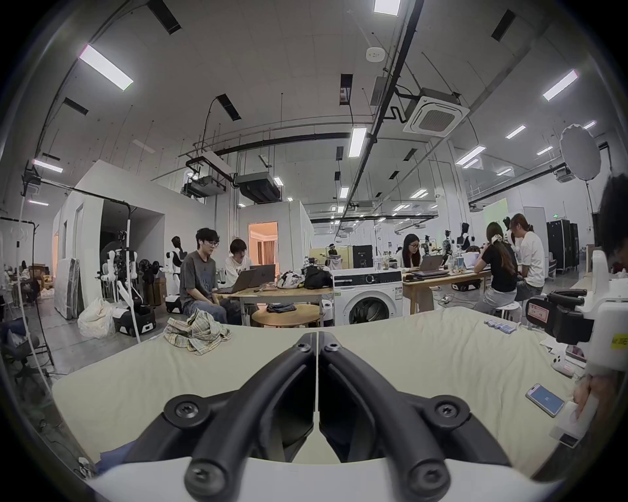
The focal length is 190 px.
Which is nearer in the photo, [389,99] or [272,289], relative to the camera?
[272,289]

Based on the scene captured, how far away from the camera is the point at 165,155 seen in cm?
481.6

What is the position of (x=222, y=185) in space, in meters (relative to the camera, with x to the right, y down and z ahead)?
(-3.042, -2.207, 5.489)

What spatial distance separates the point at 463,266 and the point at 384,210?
23.404 ft

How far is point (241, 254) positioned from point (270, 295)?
1.058 metres

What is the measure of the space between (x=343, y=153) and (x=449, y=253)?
535.3 cm

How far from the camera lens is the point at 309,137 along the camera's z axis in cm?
360.5

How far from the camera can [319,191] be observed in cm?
799.7

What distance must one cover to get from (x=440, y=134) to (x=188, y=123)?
21.402 feet

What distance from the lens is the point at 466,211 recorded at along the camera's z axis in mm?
5099

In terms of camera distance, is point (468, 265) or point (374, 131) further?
point (374, 131)

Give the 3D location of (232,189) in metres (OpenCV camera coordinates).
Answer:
(-2.870, -2.174, 5.912)

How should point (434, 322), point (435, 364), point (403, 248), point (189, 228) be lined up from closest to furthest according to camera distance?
point (435, 364), point (434, 322), point (403, 248), point (189, 228)

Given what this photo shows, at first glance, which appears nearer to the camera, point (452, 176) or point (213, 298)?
point (213, 298)

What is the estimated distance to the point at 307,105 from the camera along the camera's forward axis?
13.537ft

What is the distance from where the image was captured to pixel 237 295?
1.397 meters

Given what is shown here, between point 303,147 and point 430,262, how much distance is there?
6249 millimetres

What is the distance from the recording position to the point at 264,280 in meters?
1.749

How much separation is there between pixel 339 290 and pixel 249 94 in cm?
513.9

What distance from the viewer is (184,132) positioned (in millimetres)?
4189

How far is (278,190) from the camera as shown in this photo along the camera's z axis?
627.6 centimetres

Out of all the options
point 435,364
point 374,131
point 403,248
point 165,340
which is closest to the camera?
point 435,364

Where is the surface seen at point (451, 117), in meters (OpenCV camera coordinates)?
(2.368, -2.330, 2.072)
